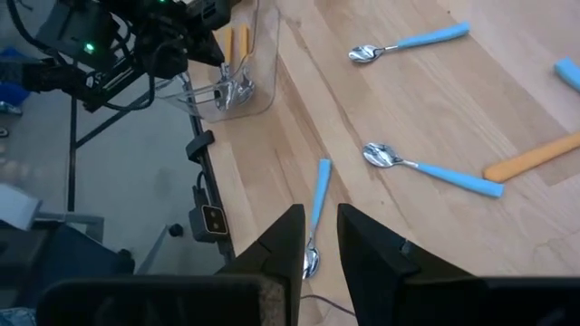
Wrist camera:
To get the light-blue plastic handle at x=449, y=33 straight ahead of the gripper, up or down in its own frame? Shift up.
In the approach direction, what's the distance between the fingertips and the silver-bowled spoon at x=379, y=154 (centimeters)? 25.2 centimeters.
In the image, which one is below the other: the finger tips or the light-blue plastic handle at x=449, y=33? The finger tips appear below the light-blue plastic handle at x=449, y=33 in the image.
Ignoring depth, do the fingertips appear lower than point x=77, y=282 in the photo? No.
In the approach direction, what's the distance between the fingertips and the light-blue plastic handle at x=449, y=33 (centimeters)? 32.3 centimeters.
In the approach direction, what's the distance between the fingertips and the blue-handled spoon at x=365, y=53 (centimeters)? 35.4 centimeters.
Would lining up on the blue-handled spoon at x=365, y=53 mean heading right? yes
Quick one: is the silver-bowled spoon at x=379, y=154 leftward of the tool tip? no
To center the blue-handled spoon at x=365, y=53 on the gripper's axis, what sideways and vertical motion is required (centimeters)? The sideways and vertical offset from the gripper's axis to the blue-handled spoon at x=365, y=53 is 9.6 centimeters right and 5.9 centimeters up.
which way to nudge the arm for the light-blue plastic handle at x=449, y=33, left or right Right for the light-blue plastic handle at x=449, y=33.
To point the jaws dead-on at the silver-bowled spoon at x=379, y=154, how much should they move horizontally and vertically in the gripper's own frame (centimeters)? The gripper should go 9.9 centimeters right and 6.0 centimeters down.
